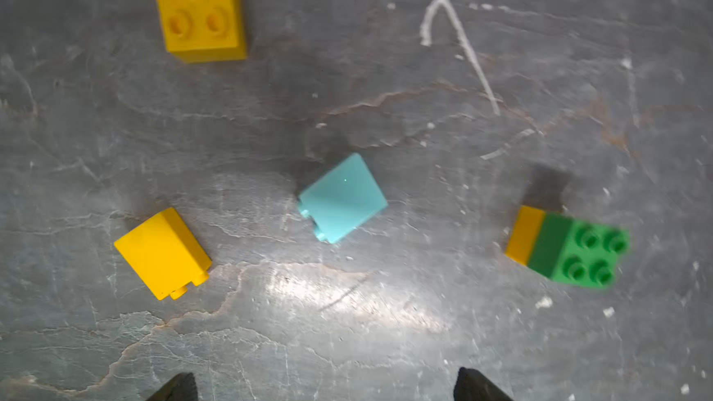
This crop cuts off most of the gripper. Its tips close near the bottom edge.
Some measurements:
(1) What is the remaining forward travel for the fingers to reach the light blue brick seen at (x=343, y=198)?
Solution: roughly 8.0 centimetres
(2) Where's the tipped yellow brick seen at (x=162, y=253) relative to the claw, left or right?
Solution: left
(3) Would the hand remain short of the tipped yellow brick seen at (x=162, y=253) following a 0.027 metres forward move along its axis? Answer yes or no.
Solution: yes
